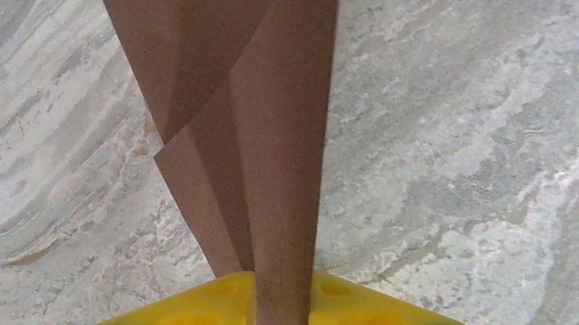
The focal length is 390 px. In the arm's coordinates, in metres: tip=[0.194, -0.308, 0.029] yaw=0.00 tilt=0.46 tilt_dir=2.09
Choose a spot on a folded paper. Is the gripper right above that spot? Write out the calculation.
Folded paper: at (246, 61)
Where the gripper would land: (283, 280)
Gap right in the picture ≈ -0.010 m
Gap up in the picture ≈ 0.058 m
Picture right, in the arm's axes = (cos(yaw), sin(yaw)) = (cos(0.00), sin(0.00)) = (1.000, 0.000)
Picture up, in the arm's axes = (-sin(yaw), cos(yaw)) = (0.000, 1.000)
Move = gap right · picture right + gap up · picture up = -0.010 · (1.000, 0.000) + 0.058 · (0.000, 1.000) = (-0.010, 0.058) m
Target = tip + move = (0.194, -0.308) + (-0.010, 0.058) = (0.184, -0.250) m
Length of the move = √((-0.010)² + 0.058²) = 0.059 m
Lined up (within 0.02 m)? 0.059 ≥ 0.02, so no
